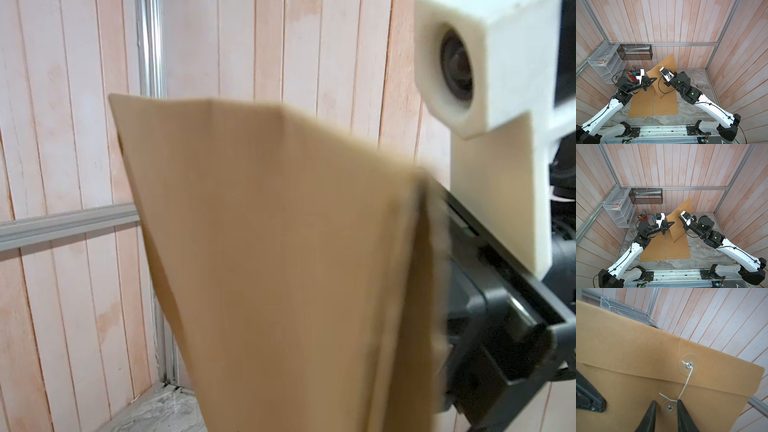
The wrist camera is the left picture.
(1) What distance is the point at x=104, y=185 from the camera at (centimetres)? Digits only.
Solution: 73.7
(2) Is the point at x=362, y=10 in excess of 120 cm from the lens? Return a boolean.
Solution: False
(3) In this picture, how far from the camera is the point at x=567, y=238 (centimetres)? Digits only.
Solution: 15.3
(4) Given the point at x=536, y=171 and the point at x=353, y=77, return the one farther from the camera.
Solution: point at x=353, y=77
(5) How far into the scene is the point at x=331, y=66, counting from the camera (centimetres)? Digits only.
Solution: 72.5
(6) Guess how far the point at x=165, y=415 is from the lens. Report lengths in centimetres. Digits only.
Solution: 74.2
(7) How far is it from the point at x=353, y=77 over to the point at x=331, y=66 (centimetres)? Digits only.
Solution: 4.4
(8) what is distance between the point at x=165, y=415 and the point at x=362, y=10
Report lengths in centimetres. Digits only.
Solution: 77.8
